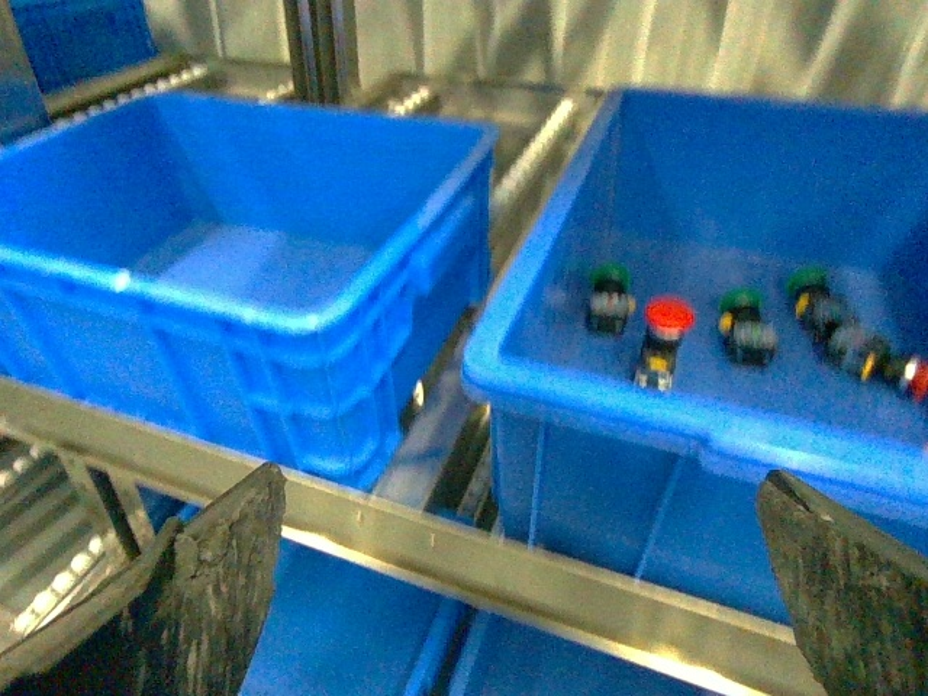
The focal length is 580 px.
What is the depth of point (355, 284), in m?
0.348
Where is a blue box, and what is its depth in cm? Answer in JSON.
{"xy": [643, 492], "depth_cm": 29.8}
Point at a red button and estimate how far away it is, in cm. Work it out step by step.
Position in the image: (669, 312)
Endpoints: (645, 314), (693, 314)
Size in pixels = 693 - 645 = 48 px
Real size ≈ 4.0 cm
Distance = focal length × real size / size in pixels = 580 × 4.0 / 48 = 48.3 cm
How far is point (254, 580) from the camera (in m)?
0.089
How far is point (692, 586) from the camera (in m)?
0.345
